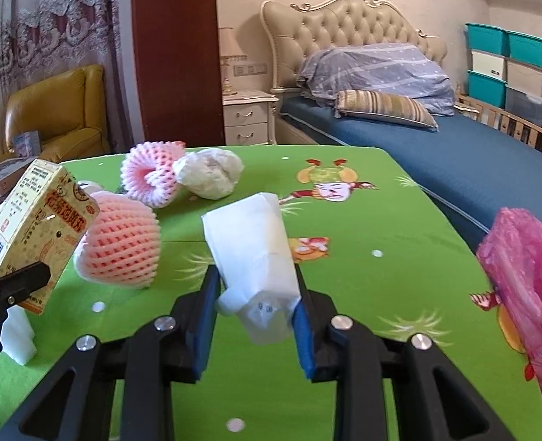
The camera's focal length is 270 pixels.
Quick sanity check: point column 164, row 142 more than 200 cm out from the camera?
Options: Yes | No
No
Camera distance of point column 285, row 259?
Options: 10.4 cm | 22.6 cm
10.4 cm
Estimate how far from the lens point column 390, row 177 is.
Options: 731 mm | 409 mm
409 mm
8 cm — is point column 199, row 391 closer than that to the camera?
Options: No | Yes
No
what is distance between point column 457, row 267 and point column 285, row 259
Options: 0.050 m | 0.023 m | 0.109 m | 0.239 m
0.239 m
